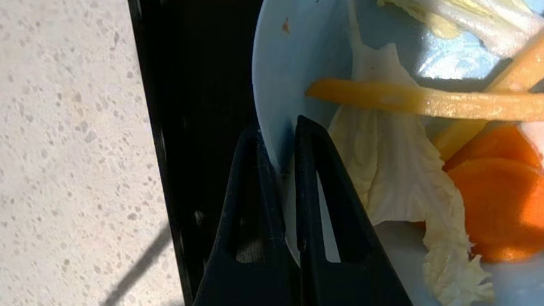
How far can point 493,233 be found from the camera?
120mm

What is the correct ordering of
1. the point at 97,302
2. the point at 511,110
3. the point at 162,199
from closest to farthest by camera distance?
the point at 511,110 < the point at 162,199 < the point at 97,302

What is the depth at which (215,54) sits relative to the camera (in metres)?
0.157

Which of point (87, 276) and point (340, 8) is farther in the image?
point (87, 276)

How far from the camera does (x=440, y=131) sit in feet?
0.421

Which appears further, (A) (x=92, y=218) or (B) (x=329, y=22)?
(A) (x=92, y=218)

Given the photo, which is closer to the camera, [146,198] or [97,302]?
[146,198]

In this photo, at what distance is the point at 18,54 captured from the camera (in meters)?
0.185

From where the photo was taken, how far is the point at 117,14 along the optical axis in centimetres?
16.6

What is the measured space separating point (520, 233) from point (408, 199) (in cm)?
3.0

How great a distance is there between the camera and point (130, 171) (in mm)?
190

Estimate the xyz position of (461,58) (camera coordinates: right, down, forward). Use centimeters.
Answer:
(5.7, -2.8, 12.8)

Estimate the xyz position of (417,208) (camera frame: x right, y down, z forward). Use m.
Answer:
(0.042, 0.016, 0.124)

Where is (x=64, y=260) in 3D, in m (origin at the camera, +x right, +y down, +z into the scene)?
(-0.113, 0.059, 0.221)

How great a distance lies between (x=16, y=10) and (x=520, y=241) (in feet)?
0.690

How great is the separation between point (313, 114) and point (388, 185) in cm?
3.2

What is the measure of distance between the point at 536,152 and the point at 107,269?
0.197 metres

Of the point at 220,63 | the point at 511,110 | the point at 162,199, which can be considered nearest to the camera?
the point at 511,110

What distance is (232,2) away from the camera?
5.89 inches

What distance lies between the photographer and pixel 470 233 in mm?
122

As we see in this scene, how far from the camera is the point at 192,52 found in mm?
159

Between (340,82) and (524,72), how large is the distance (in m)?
0.049

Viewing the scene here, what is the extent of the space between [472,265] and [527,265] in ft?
0.078
